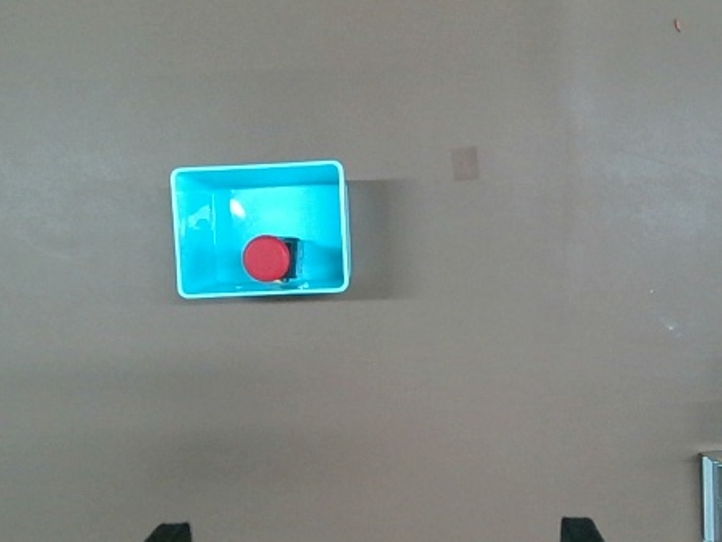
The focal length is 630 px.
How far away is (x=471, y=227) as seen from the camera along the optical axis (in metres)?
0.568

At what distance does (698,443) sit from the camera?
0.547 metres

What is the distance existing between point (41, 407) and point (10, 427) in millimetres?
36

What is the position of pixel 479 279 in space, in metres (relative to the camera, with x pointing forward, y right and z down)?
(0.568, 0.110, 0.008)

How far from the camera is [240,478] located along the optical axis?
59.8 cm

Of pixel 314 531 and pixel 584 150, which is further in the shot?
pixel 314 531

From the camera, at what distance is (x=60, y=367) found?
61.6 cm

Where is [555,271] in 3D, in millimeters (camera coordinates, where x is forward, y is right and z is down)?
(560, 179, 0)

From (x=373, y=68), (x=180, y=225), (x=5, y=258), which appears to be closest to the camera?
(x=180, y=225)

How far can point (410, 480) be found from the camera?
579 mm

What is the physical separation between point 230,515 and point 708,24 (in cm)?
63.4

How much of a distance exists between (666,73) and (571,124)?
97 mm

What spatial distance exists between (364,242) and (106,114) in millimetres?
266

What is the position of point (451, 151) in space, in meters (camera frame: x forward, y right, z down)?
(0.569, 0.083, -0.108)

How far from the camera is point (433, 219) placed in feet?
1.878

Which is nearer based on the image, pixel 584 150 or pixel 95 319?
pixel 584 150

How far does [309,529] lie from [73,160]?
1.355 ft

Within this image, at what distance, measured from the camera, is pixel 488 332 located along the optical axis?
0.568 metres

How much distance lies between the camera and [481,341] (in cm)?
56.9

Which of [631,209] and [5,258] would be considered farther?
[5,258]

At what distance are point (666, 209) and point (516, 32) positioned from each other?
0.210 metres

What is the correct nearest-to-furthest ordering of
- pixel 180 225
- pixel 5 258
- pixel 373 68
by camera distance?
pixel 180 225 < pixel 373 68 < pixel 5 258

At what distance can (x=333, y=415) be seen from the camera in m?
0.586
